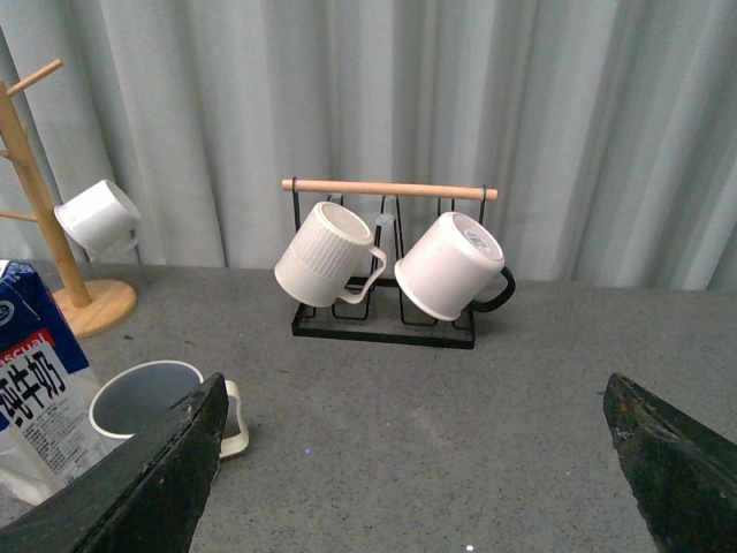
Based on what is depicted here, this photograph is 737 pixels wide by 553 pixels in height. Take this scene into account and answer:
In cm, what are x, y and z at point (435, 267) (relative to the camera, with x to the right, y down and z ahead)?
(6.9, -1.5, 47.8)

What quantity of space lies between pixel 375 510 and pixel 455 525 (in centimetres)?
6.4

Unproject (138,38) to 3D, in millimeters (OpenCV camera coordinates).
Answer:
(-273, -288, 538)

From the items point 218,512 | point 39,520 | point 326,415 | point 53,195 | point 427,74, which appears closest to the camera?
point 39,520

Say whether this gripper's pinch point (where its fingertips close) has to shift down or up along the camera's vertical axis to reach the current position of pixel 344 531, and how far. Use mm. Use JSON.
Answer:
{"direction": "down", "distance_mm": 173}

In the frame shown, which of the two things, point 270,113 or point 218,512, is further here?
point 270,113

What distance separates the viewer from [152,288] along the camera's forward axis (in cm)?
66.9

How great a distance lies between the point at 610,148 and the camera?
62.5 cm

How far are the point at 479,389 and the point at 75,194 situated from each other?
615 millimetres

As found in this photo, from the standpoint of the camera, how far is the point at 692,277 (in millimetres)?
673

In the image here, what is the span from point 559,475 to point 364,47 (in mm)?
512

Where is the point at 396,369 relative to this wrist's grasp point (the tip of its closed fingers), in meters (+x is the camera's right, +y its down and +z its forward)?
(0.023, 0.076, 0.419)

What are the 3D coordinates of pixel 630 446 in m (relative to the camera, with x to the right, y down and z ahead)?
(0.051, 0.032, 0.090)

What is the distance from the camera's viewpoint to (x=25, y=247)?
2.403 feet

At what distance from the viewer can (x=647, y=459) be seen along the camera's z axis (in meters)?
0.085

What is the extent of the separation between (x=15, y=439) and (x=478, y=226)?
441 millimetres

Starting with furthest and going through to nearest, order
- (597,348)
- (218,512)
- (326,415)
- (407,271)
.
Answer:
1. (597,348)
2. (407,271)
3. (326,415)
4. (218,512)

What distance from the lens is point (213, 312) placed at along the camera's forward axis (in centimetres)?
61.4

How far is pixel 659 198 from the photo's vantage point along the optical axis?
61.7cm

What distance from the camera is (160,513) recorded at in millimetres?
73

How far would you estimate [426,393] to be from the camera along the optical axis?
1.597ft

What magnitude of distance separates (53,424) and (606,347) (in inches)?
22.17

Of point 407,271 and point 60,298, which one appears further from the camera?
point 60,298

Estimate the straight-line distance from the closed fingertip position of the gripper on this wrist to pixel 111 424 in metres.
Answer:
0.336

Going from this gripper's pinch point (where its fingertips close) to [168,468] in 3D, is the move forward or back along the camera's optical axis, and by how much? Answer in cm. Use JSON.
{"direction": "back", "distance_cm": 2.6}

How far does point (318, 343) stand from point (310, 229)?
14.6cm
